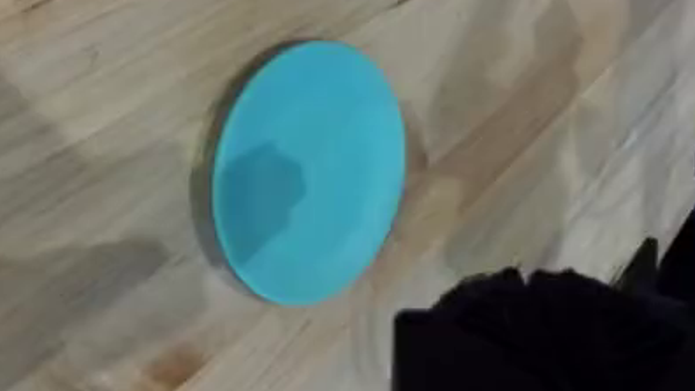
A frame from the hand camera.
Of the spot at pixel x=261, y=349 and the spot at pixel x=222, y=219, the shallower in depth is the spot at pixel x=222, y=219.
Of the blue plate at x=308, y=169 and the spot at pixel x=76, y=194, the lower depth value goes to the spot at pixel x=76, y=194.
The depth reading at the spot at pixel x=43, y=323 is twenty-one centimetres.
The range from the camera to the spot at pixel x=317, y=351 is thirty-one centimetres.
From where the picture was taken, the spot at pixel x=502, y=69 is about thirty-nine centimetres away.
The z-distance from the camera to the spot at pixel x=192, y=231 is twenty-five centimetres.
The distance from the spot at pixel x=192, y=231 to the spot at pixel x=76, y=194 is five centimetres.
